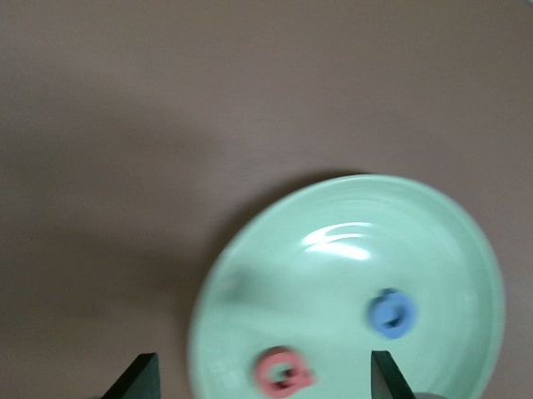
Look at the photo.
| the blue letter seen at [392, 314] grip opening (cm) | 3.2 |
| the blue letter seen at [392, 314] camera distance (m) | 0.242 |
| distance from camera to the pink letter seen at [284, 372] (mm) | 229 |
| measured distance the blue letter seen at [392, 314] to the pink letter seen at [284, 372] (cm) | 8.1 |
